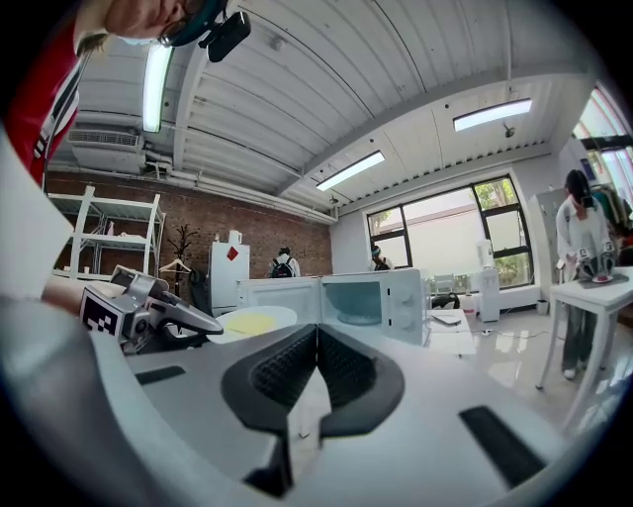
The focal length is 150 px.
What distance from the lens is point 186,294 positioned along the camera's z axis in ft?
5.425

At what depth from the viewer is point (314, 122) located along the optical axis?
143.4 centimetres

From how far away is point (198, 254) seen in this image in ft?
6.130

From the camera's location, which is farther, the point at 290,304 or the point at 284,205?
the point at 284,205

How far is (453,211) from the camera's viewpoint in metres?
2.201

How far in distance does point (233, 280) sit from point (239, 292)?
4.972 ft

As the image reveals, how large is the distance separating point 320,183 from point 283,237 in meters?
1.351

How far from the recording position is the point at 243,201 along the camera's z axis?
249.3cm

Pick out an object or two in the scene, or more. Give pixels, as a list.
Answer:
- microwave [366,300]
- plate [283,317]

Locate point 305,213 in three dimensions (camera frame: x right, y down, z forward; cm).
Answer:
(-30.4, -81.2, 320.3)

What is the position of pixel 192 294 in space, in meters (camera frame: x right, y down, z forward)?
(-1.079, 0.376, 1.021)

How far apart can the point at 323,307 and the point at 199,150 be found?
2547 millimetres

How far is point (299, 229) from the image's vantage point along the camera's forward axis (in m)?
3.314

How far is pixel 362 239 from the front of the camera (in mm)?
3322

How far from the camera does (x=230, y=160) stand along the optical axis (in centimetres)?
187.8

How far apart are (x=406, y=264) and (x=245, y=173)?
3442 mm

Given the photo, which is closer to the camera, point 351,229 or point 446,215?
point 446,215

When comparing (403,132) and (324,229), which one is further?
(324,229)
